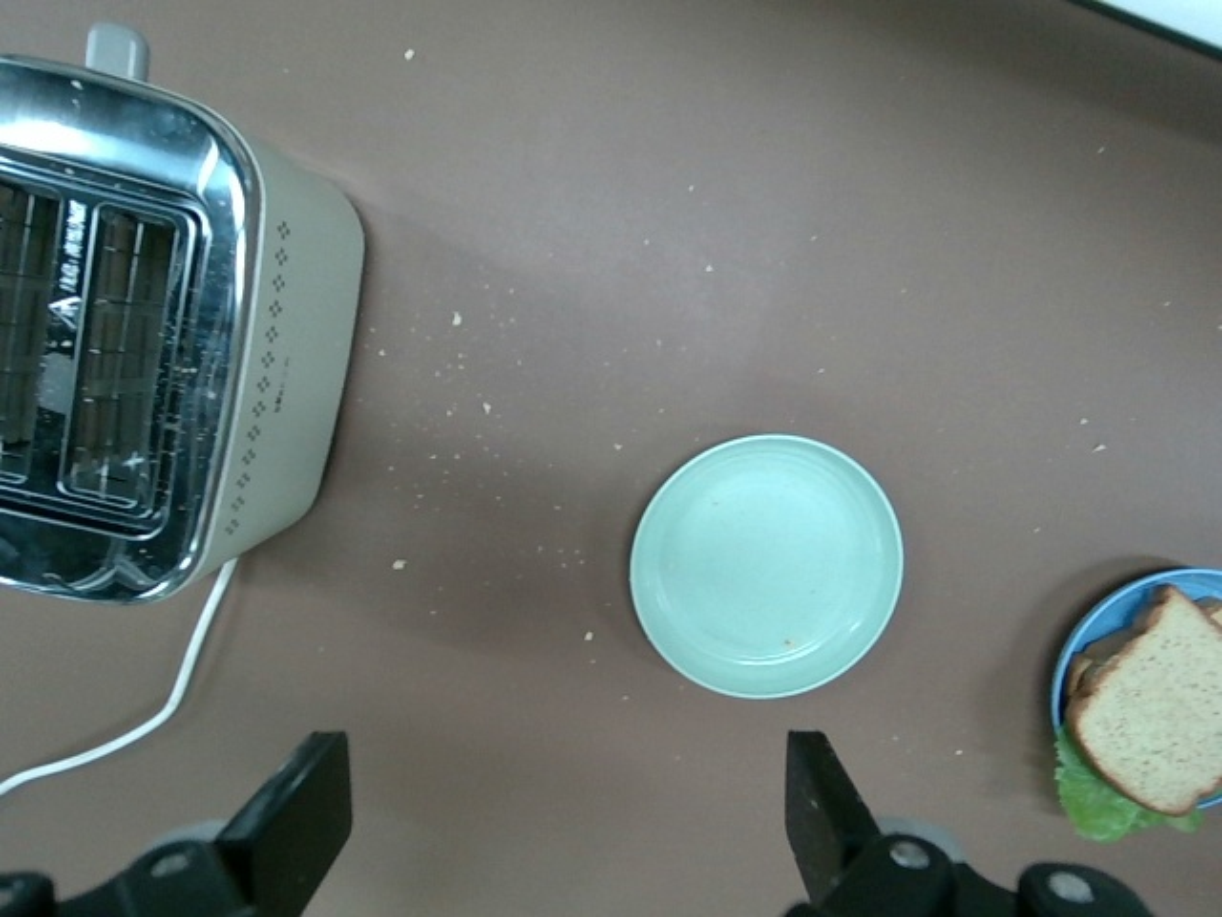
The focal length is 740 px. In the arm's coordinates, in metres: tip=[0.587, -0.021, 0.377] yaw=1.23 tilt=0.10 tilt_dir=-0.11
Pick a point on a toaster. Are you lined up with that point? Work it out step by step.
Toaster: at (180, 266)
Where the gripper would land: (592, 457)
Error right in the picture ≈ -0.183 m
Error up in the picture ≈ 0.124 m
Picture right, in the arm's axes = (cos(yaw), sin(yaw)) = (cos(1.23), sin(1.23)) = (0.334, 0.942)
Picture up, in the arm's axes = (-sin(yaw), cos(yaw)) = (-0.942, 0.334)
Move = error right × picture right + error up × picture up = -0.183 × (0.334, 0.942) + 0.124 × (-0.942, 0.334) = (-0.178, -0.131) m
Target = tip + move = (0.587, -0.021) + (-0.178, -0.131) = (0.409, -0.152) m
Distance to move = √((-0.178)² + (-0.131)²) = 0.221 m
Lined up (within 0.02 m)? 0.221 ≥ 0.02, so no
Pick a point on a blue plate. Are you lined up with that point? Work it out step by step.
Blue plate: at (766, 549)
Where the gripper would land: (592, 457)
Error right in the picture ≈ 0.128 m
Error up in the picture ≈ -0.071 m
Picture right, in the arm's axes = (cos(yaw), sin(yaw)) = (cos(1.23), sin(1.23)) = (0.334, 0.942)
Picture up, in the arm's axes = (-sin(yaw), cos(yaw)) = (-0.942, 0.334)
Move = error right × picture right + error up × picture up = 0.128 × (0.334, 0.942) + (-0.071) × (-0.942, 0.334) = (0.110, 0.097) m
Target = tip + move = (0.587, -0.021) + (0.110, 0.097) = (0.697, 0.076) m
Distance to move = √(0.110² + 0.097²) = 0.147 m
Lined up (within 0.02 m)? 0.147 ≥ 0.02, so no
